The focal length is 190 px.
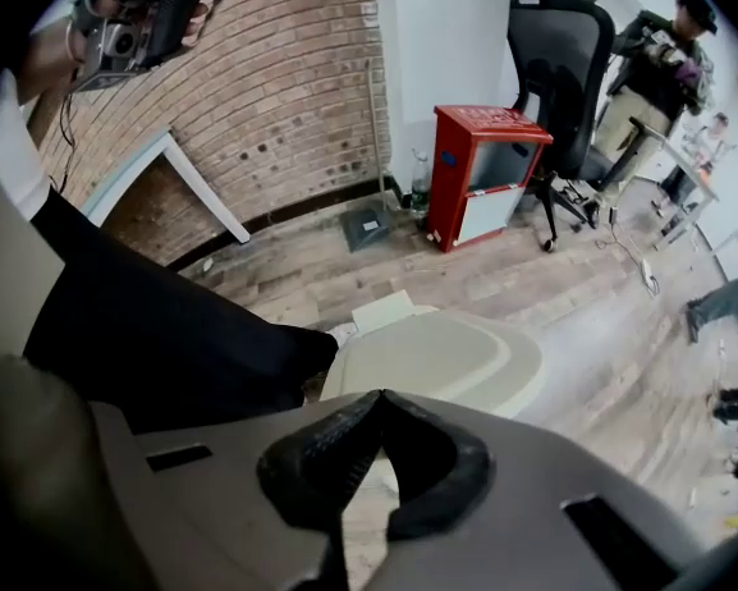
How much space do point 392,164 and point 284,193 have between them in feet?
1.979

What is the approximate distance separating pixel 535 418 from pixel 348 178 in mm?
1388

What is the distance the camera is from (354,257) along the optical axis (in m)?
0.884

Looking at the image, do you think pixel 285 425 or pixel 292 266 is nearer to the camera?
pixel 285 425

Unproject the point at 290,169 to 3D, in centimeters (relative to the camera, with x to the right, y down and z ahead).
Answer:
(-39.8, -62.8, 84.2)

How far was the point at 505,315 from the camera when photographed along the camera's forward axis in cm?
66.0

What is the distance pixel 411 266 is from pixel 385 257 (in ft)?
0.407

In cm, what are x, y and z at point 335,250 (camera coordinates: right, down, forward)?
(-16.3, -22.0, 92.1)

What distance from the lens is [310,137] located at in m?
0.732

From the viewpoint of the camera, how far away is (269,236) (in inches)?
41.51

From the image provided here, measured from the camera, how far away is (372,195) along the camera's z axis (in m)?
1.069

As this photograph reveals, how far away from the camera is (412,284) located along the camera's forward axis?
2.560ft

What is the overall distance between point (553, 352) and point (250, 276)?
56.97 inches

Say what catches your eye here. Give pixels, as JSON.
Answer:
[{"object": "lid", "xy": [435, 356]}]

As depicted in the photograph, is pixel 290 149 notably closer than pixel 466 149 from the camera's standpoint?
No

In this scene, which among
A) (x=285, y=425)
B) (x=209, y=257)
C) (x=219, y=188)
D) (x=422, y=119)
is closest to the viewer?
(x=285, y=425)

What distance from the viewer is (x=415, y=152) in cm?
66.2

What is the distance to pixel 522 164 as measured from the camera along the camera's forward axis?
1.626ft
